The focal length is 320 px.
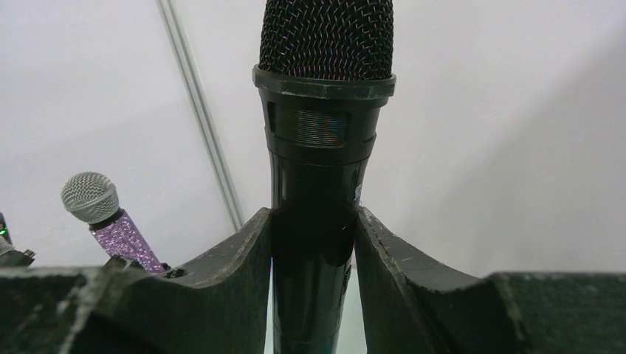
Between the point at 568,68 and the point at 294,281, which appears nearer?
the point at 294,281

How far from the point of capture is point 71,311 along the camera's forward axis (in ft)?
0.105

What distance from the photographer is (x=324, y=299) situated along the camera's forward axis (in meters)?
0.139

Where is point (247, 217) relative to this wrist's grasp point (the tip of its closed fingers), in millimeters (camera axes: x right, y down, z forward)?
(-210, 104, 833)

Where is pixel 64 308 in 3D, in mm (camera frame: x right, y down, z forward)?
(-26, 13, 32)

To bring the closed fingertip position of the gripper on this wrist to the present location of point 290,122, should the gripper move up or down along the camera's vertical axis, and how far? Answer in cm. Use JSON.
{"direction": "up", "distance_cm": 3.5}

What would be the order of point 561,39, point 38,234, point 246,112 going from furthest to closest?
point 246,112 → point 38,234 → point 561,39

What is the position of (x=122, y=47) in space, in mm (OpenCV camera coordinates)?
(-422, -286, 688)

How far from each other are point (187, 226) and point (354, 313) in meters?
0.508

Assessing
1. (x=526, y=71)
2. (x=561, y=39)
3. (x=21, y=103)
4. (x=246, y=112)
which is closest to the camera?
(x=561, y=39)

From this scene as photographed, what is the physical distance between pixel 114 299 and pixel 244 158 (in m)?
0.850

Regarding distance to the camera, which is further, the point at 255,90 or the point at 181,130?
the point at 181,130

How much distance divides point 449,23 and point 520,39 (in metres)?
0.099

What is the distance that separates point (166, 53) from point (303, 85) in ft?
2.676

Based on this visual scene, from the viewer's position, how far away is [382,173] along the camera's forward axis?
0.647 metres

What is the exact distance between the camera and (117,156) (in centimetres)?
70.4

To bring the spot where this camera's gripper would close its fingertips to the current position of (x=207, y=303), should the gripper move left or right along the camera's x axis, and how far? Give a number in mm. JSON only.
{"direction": "left", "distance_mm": 17}

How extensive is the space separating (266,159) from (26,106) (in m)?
0.475

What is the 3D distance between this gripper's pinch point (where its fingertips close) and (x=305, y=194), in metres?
0.039

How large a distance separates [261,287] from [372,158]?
564 millimetres

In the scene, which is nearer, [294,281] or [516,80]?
[294,281]

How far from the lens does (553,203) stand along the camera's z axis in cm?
50.2

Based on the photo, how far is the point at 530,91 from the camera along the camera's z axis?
453 mm

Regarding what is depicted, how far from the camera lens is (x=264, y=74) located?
98 mm

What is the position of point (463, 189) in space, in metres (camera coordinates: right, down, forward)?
(0.268, 0.021, 0.571)

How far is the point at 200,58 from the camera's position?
2.570ft

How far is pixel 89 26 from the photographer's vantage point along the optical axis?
63.4 centimetres
